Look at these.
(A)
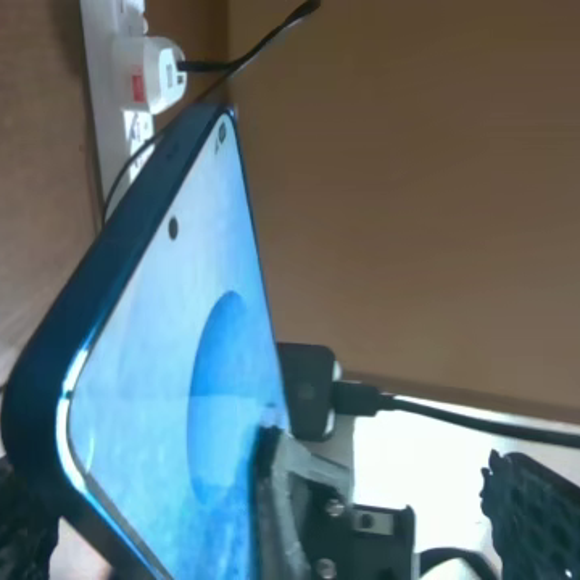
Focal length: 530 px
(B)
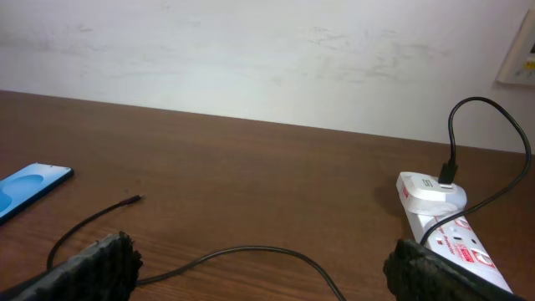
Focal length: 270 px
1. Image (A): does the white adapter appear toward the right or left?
left
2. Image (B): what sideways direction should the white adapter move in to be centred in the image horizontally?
left
